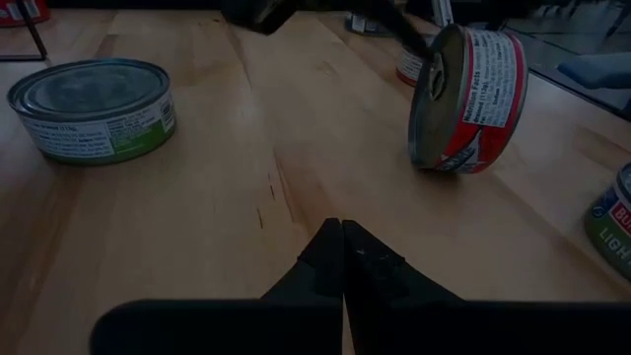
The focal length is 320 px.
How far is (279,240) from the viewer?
0.16 m

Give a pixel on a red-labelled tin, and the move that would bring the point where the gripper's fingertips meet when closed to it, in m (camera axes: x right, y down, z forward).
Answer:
(468, 99), offset (0.065, -0.060, 0.049)

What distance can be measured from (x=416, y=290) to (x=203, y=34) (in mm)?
411

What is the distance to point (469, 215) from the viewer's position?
0.598ft

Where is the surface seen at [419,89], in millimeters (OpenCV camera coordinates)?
(67, -60, 209)

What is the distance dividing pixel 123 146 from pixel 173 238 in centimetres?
7.3

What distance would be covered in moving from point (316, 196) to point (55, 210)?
133 mm

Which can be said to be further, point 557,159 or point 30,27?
point 30,27

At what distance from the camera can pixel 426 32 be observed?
48.2 cm

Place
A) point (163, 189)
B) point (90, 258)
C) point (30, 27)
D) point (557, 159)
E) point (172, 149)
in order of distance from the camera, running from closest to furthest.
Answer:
point (90, 258), point (163, 189), point (172, 149), point (557, 159), point (30, 27)

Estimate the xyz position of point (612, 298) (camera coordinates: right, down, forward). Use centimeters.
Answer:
(13.8, 5.5, 14.8)

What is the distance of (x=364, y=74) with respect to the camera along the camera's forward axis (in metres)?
0.33

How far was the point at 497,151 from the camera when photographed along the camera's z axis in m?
0.17

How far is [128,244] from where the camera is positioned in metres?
0.15

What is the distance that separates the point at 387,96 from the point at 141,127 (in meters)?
0.20

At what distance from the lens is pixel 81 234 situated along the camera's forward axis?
0.15m

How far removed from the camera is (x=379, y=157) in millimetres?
219

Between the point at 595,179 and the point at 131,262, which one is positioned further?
the point at 595,179
